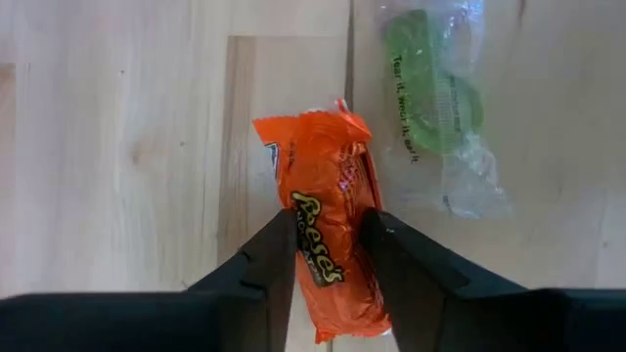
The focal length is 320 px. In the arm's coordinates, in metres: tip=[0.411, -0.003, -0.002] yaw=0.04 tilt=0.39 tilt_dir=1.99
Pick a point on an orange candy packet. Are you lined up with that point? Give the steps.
Orange candy packet: at (316, 140)
Going straight down, the gripper lands at: (341, 228)
Gap right in the image ~ -0.007 m
Gap up in the image ~ 0.028 m
Image right, in the arm's axes = (cos(yaw), sin(yaw)) = (cos(0.04), sin(0.04)) = (0.999, 0.040)
Image up, in the arm's axes = (-sin(yaw), cos(yaw)) = (-0.040, 0.999)
Move = gap right * image right + gap up * image up = -0.007 * (0.999, 0.040) + 0.028 * (-0.040, 0.999) = (-0.008, 0.028) m
Target = tip + move = (0.411, -0.003) + (-0.008, 0.028) = (0.403, 0.025) m
Length of the move = sqrt((-0.008)**2 + 0.028**2) = 0.029 m
Lined up (within 0.02 m)? 0.029 >= 0.02, so no
